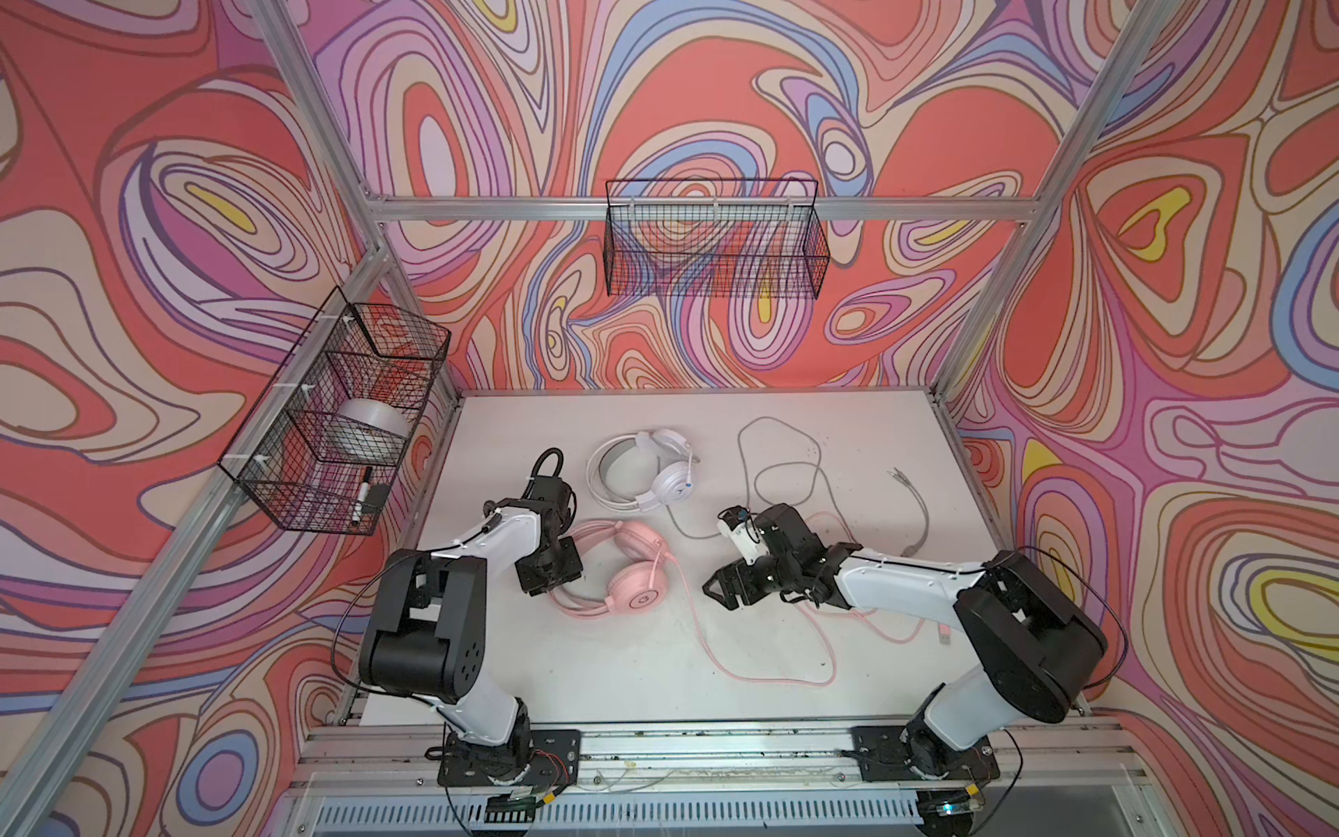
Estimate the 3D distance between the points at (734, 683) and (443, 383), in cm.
92.3
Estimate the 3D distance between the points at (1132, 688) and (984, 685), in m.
0.433
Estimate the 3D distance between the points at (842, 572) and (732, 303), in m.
0.672
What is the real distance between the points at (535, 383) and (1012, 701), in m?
1.092
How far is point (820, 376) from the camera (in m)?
1.266
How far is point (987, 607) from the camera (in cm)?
46.8
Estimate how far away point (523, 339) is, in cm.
116.5
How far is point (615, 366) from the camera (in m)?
1.233
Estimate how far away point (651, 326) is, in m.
1.151
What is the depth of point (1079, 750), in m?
0.768
